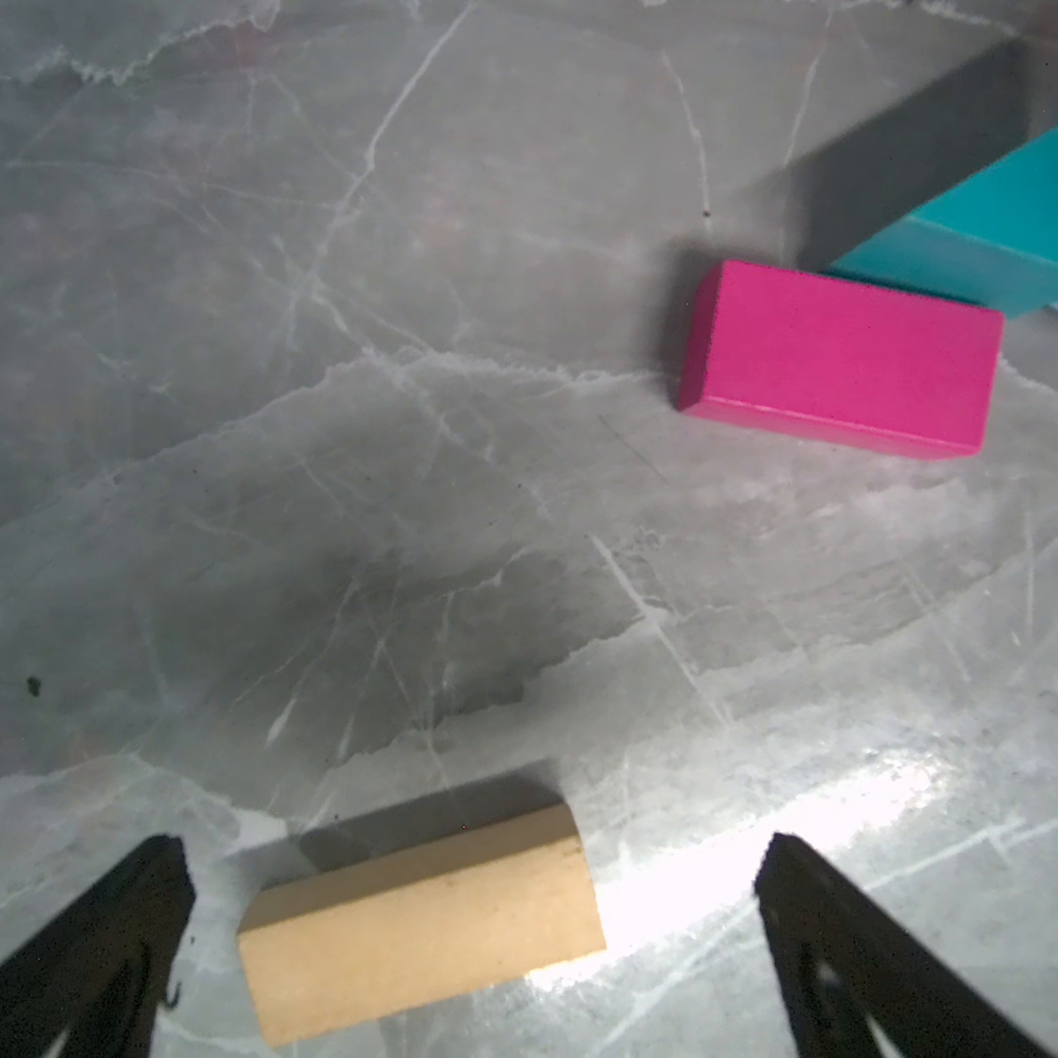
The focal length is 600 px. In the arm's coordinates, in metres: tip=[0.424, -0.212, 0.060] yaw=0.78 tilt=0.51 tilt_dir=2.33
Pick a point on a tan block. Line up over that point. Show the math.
Tan block: pixel (426, 932)
Where the gripper would land: (489, 765)
Offset right in the picture ≈ -0.013 m
Offset up in the picture ≈ -0.029 m
Picture right, in the arm's axes = (cos(yaw), sin(yaw)) = (cos(0.78), sin(0.78)) = (0.711, 0.703)
Picture up, in the arm's axes = (-sin(yaw), cos(yaw)) = (-0.703, 0.711)
Move = offset right × picture right + offset up × picture up = -0.013 × (0.711, 0.703) + (-0.029) × (-0.703, 0.711) = (0.011, -0.030) m
Target = tip + move = (0.424, -0.212) + (0.011, -0.030) = (0.435, -0.242) m
Length of the move = √(0.011² + (-0.030)²) = 0.032 m
Lined up to begin with (within 0.02 m)? 0.032 ≥ 0.02, so no
